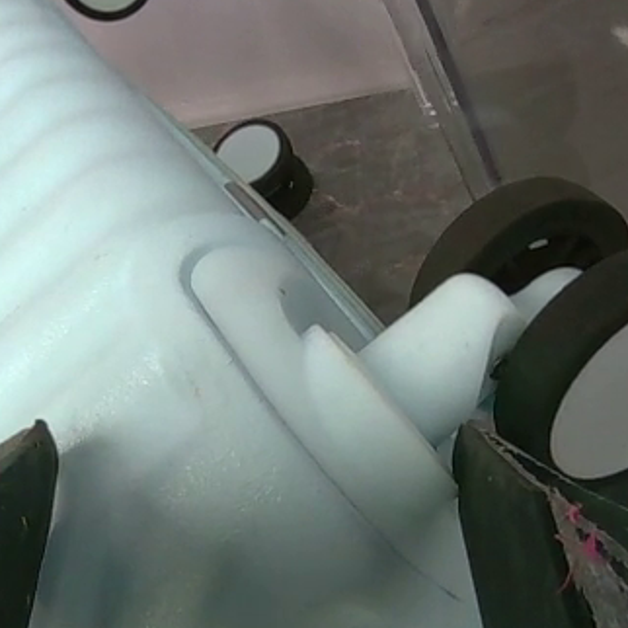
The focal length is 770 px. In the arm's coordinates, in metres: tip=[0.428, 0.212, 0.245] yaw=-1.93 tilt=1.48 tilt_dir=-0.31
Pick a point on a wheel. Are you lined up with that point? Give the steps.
Wheel: pixel (529, 229)
Going straight down, the gripper lands at: (253, 449)
Error right in the picture: about 0.057 m
Error up in the picture: about 0.070 m
Picture right, in the arm's axes = (cos(yaw), sin(yaw)) = (cos(-1.93), sin(-1.93)) = (-0.352, -0.936)
Picture up, in the arm's axes = (-sin(yaw), cos(yaw)) = (0.936, -0.352)
Move = error right * picture right + error up * picture up = 0.057 * (-0.352, -0.936) + 0.070 * (0.936, -0.352) = (0.045, -0.078) m
Target = tip + move = (0.428, 0.212) + (0.045, -0.078) = (0.473, 0.134) m
Length of the move = sqrt(0.045^2 + (-0.078)^2) = 0.090 m
Lined up (within 0.02 m)? 0.090 >= 0.02, so no
